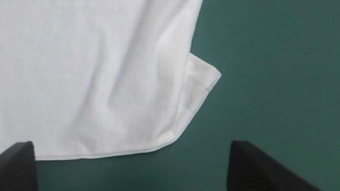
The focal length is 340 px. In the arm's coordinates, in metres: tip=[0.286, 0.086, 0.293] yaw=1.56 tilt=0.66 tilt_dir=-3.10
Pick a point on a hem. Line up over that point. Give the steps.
Hem: at (93, 152)
Going straight down, the gripper lands at: (135, 175)
Gap right in the image ≈ -0.040 m
Gap up in the image ≈ 0.020 m
Image right, in the arm's axes = (cos(yaw), sin(yaw)) = (cos(1.56), sin(1.56)) = (0.011, 1.000)
Image up, in the arm's axes = (-sin(yaw), cos(yaw)) = (-1.000, 0.011)
Move = gap right · image right + gap up · image up = -0.040 · (0.011, 1.000) + 0.020 · (-1.000, 0.011) = (-0.020, -0.040) m
New position = tip + move = (0.286, 0.086) + (-0.020, -0.040) = (0.266, 0.046) m
Length of the move = √((-0.020)² + (-0.040)²) = 0.045 m
Already lined up (within 0.02 m)? 0.045 ≥ 0.02, so no
